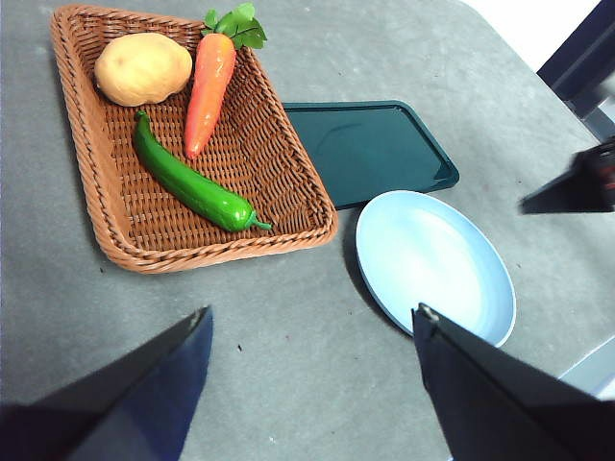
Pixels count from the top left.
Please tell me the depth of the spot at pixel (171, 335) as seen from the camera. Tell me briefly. Looks like 10.7 cm.
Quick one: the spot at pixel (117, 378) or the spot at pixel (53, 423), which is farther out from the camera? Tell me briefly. The spot at pixel (117, 378) is further.
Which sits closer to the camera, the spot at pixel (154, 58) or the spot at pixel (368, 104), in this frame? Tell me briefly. The spot at pixel (154, 58) is nearer.
